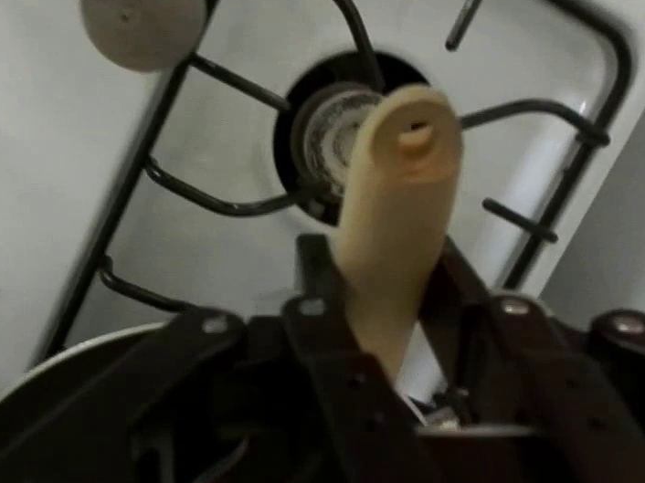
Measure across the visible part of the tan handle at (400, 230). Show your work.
Physical size ≈ 2.3 cm
Endpoints: (340, 218), (444, 239)
Apparent size = √((444 - 340)² + (239 - 218)²) = 106 px
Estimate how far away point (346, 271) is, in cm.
15.0
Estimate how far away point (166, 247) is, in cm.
37.0
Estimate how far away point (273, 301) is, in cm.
38.4
